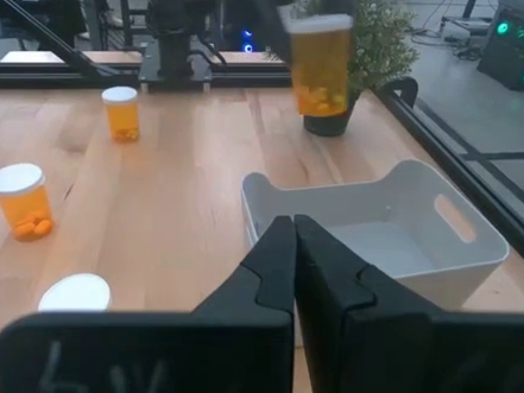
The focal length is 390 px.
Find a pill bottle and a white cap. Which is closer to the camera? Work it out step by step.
Pill bottle: at (18, 179), depth ~ 35.5 cm
White cap: at (79, 293), depth ~ 25.9 cm
Compare the depths: 25.9 < 35.5
Closer to the camera: white cap
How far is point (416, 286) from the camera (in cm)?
28.4
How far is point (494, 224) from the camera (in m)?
0.428
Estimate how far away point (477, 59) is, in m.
4.015
